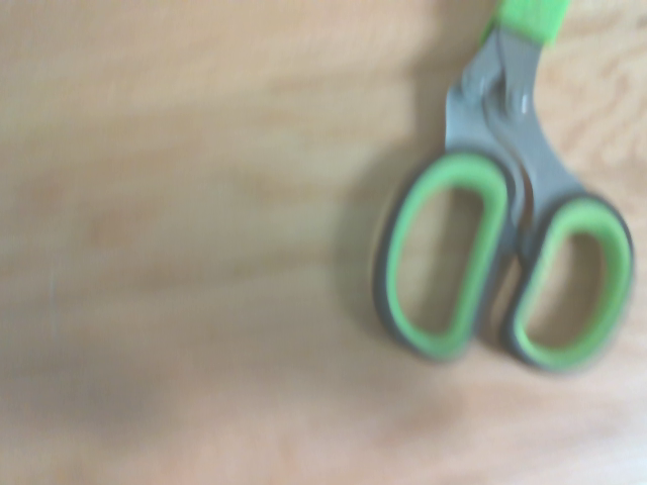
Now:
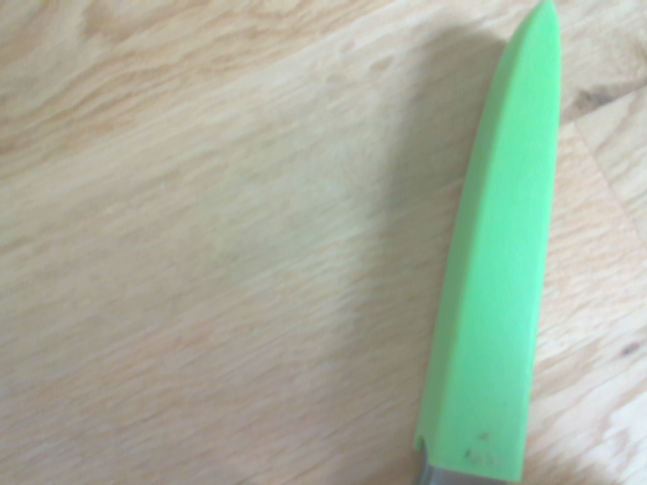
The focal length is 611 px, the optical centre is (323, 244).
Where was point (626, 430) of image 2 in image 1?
[626, 76]
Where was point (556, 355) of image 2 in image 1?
[591, 11]
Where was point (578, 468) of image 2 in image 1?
[586, 88]
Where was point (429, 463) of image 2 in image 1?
[493, 18]
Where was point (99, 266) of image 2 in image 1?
out of view
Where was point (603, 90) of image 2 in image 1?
out of view
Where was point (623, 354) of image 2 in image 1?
[637, 23]
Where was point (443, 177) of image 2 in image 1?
out of view
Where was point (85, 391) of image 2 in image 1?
out of view
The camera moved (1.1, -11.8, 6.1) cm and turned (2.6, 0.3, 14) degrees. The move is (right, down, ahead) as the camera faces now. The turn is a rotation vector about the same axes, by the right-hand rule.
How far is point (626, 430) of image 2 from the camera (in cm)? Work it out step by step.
Match in image 1: (626, 76)
Lens distortion: small
Without the rotation = (626, 76) rotated by (-2.6, -0.3, -14) degrees = (572, 39)
Disparity in y = 39 - 430 = -391 px
Pixels from centre = 39 - 244 = -205 px
Depth = (focal length * move down - pixels from centre * move ahead) / disparity = (611 * (-11.8) - (-205) * 6.1) / (-391) = (-7209.8 - (-1250.5)) / (-391) = -5959.3 / (-391) = 15.2 cm
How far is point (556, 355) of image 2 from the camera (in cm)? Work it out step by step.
Match in image 1: (591, 11)
Lens distortion: small
Without the rotation = (591, 11) rotated by (-2.6, -0.3, -14) degrees = (523, -14)
Disparity in y = -14 - 355 = -369 px
Pixels from centre = -14 - 244 = -258 px
Depth = (focal length * move down - pixels from centre * move ahead) / disparity = (611 * (-11.8) - (-258) * 6.1) / (-369) = (-7209.8 - (-1573.8)) / (-369) = -5636 / (-369) = 15.3 cm
